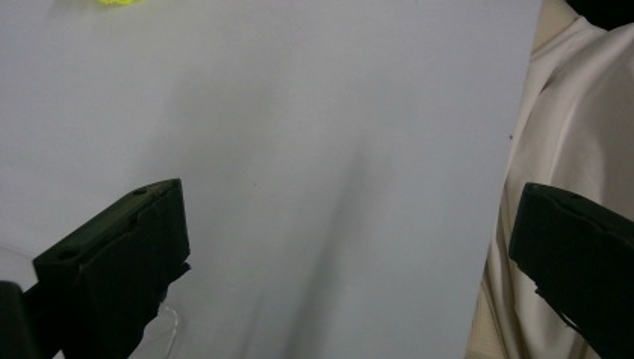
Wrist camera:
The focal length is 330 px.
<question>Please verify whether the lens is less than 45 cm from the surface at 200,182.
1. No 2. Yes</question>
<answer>2</answer>
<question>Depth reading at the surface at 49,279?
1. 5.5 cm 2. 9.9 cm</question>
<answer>1</answer>
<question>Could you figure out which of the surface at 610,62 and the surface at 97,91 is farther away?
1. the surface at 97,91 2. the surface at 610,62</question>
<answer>2</answer>
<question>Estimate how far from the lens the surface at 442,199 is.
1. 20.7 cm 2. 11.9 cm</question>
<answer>1</answer>
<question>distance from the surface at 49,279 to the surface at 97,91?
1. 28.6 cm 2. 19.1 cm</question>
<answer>2</answer>
